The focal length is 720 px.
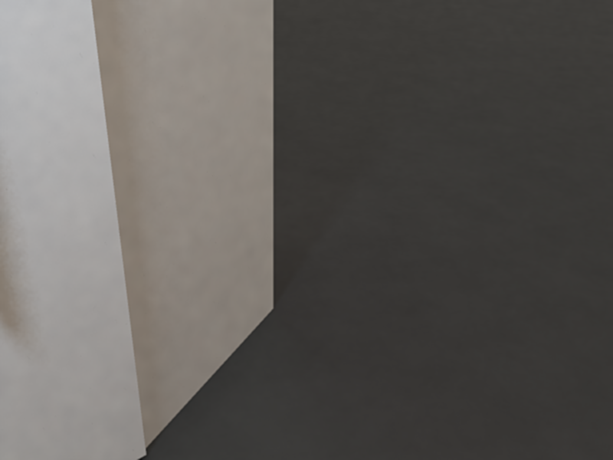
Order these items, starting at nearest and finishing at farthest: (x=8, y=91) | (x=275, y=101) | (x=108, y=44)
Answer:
1. (x=8, y=91)
2. (x=108, y=44)
3. (x=275, y=101)

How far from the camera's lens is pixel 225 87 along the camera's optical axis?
580 millimetres

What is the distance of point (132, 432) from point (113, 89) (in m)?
0.27

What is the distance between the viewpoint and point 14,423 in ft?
1.61

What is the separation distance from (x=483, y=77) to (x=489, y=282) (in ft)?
2.65

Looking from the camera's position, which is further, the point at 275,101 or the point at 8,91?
the point at 275,101

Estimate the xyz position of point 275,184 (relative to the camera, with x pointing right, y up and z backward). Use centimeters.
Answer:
(-4.5, 6.6, -104.3)

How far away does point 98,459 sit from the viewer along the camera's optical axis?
0.56m

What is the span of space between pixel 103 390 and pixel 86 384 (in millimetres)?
17

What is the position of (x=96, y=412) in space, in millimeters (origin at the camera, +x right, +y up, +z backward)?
(-156, -135, -535)

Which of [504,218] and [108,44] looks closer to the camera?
[108,44]

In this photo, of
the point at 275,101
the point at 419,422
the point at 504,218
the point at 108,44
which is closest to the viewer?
the point at 108,44

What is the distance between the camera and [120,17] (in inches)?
17.60

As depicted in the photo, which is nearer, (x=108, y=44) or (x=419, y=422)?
(x=108, y=44)

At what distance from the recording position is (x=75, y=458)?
0.54 m

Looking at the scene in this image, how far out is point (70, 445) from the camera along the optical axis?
530 millimetres

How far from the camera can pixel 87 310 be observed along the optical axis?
494 mm

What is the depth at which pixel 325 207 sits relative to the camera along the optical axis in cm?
98.4

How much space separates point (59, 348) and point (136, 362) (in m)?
0.08

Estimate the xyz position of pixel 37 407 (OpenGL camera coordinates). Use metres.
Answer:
(-0.186, -0.123, -0.497)

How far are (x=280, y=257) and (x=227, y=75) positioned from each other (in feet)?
1.09

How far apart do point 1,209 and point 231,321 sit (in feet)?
0.99

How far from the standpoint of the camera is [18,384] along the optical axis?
47.9 centimetres
